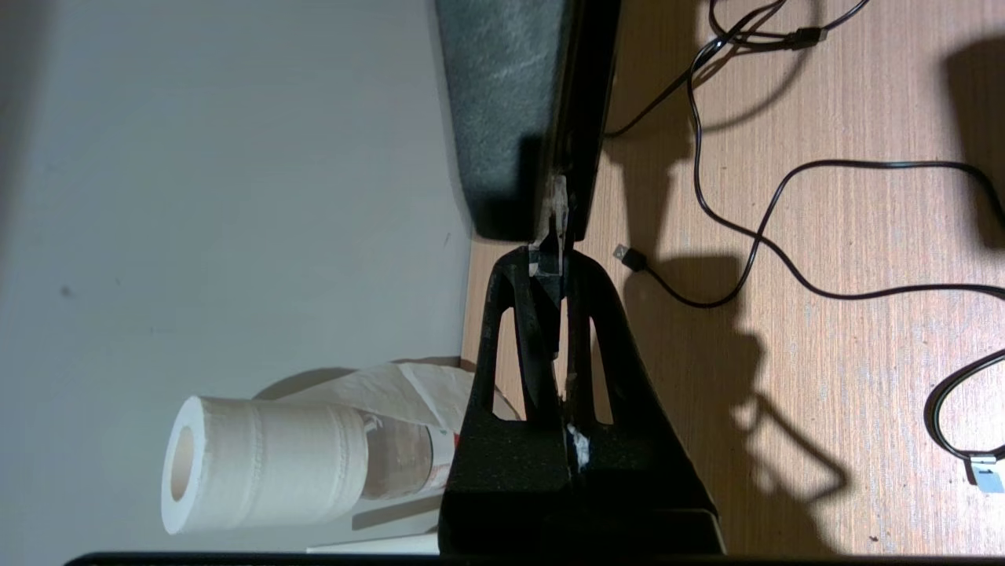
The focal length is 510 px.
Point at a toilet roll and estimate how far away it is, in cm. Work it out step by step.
Location: (267, 457)
Endpoints: (164, 463), (365, 476)
Apparent size = √((365 - 164)² + (476 - 463)²) = 201 px
Physical size ≈ 12.4 cm
Depth = focal length × physical size / apparent size = 510 × 12.4 / 201 = 31.5 cm
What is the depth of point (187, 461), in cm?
31.7
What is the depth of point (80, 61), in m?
0.35
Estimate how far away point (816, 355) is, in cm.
32.8
